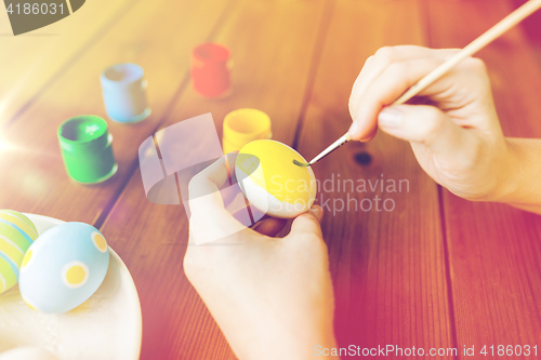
the red paint jar @ (211, 69) range from camera: 366 millimeters
the red paint jar @ (211, 69) estimated length: 40 millimeters
point-to-point distance the white egg with yellow polka dot @ (64, 267)–the yellow paint jar @ (245, 129): 146 millimeters
width of the green paint jar @ (87, 149): 32 millimeters
width of the red paint jar @ (211, 69) in scene: 28 millimeters
the white egg with yellow polka dot @ (64, 267) grip opening: 49 millimeters
